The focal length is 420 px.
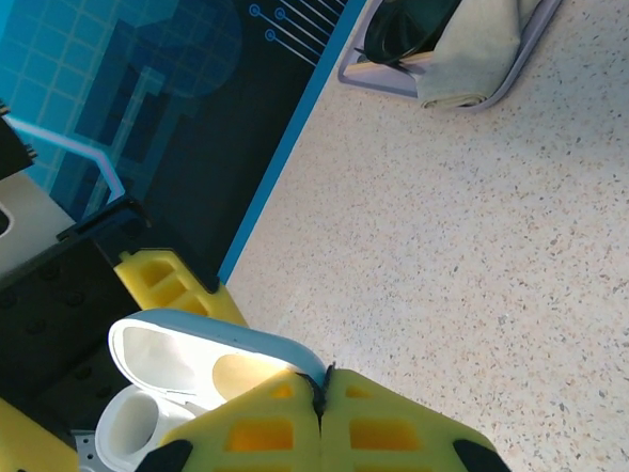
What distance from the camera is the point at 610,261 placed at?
283mm

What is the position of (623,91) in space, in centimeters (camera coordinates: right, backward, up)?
(23.1, -31.0, 10.9)

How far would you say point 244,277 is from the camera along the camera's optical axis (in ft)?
2.255

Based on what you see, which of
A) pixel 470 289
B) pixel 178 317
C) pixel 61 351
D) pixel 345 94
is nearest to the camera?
pixel 178 317

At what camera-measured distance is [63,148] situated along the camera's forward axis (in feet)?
2.010

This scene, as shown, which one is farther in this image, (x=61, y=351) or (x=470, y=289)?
(x=470, y=289)

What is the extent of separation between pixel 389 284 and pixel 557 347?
0.173 meters

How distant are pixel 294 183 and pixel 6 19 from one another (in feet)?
1.409

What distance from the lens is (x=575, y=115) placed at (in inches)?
13.14

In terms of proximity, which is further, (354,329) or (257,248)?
(257,248)

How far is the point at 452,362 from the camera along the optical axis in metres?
0.352

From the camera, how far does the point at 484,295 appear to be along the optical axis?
34.8 cm

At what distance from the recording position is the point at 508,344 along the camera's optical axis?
31.9cm

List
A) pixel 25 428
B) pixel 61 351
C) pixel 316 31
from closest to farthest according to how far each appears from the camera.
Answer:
1. pixel 25 428
2. pixel 61 351
3. pixel 316 31

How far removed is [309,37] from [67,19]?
1.188 ft

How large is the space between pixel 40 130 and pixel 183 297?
0.592 m

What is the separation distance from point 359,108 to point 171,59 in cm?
30.0

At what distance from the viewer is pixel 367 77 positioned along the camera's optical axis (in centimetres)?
56.9

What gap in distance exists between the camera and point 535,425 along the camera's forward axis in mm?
288

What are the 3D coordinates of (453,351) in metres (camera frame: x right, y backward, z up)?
(0.118, -0.354, -0.099)

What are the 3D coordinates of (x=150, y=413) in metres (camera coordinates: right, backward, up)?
(-0.056, -0.142, -0.061)

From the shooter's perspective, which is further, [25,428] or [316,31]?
[316,31]

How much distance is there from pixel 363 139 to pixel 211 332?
1.579 feet
